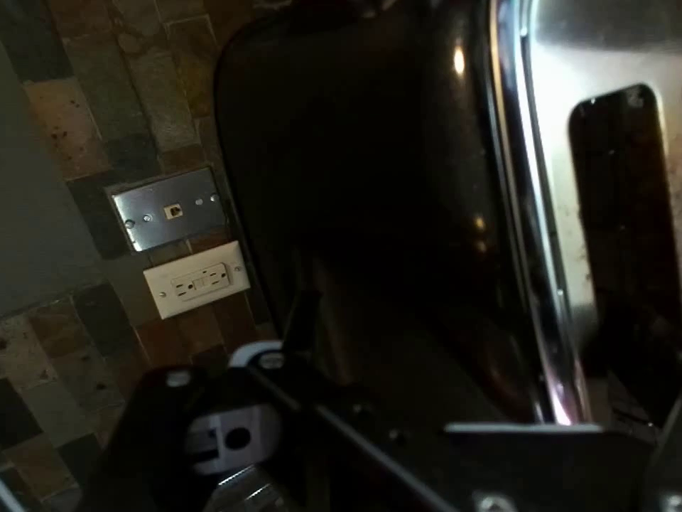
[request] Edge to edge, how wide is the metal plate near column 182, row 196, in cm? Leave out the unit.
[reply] 7.4
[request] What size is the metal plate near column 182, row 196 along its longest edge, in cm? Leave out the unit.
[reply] 11.2
